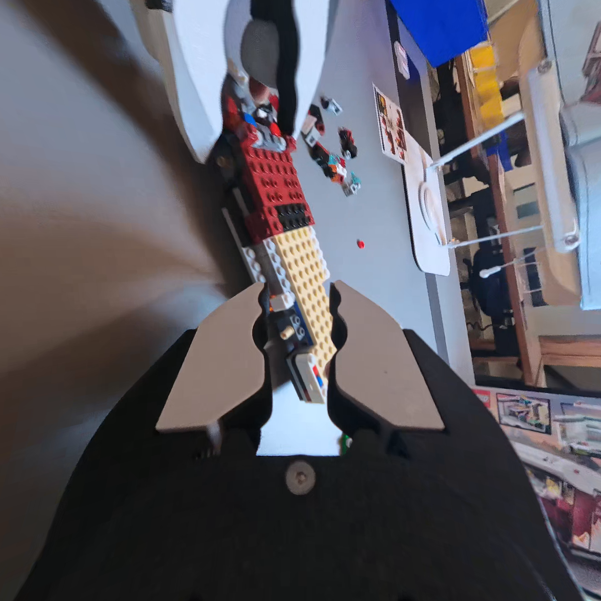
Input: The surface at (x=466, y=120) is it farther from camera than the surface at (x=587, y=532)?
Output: Yes.
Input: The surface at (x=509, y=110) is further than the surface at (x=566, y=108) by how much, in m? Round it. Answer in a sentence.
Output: It's 1.39 meters deeper.
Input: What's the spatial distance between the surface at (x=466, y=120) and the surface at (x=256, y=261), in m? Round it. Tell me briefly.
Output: Roughly 1.83 meters in a straight line.
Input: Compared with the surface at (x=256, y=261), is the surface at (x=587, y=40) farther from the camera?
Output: Yes.
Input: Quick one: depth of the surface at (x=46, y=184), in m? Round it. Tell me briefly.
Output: 0.10 meters or so.
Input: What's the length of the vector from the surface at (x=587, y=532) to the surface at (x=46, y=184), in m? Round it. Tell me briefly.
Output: 0.59 meters or so.
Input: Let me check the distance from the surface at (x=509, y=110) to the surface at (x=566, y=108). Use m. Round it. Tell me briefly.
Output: About 2.05 meters.
